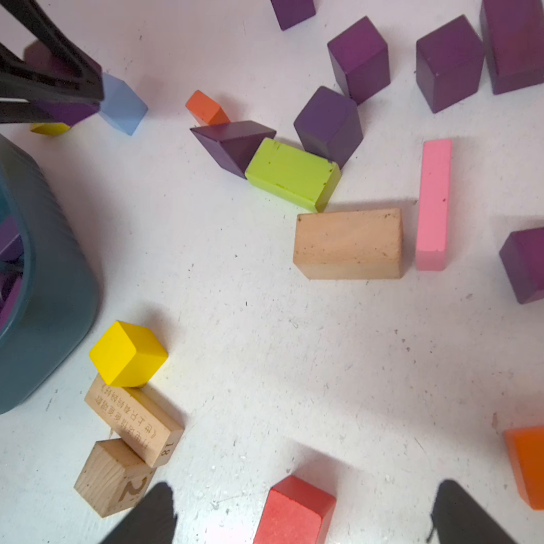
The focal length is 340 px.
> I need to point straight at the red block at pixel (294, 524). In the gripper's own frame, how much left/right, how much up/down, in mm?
left: 5 mm; down: 79 mm
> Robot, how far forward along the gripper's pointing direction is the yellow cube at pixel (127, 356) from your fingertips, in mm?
124 mm
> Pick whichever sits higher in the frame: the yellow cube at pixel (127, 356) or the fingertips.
the yellow cube at pixel (127, 356)
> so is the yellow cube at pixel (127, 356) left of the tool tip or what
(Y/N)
Y
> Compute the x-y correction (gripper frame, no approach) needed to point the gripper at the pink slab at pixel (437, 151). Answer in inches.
right: 2.8 in; up: 2.9 in
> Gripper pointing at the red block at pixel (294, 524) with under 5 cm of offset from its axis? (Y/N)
N
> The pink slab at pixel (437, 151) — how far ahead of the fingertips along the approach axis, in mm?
142 mm
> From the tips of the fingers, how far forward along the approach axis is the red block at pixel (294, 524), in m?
0.044 m
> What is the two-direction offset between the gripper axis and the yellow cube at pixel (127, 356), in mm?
left: 116 mm; down: 40 mm
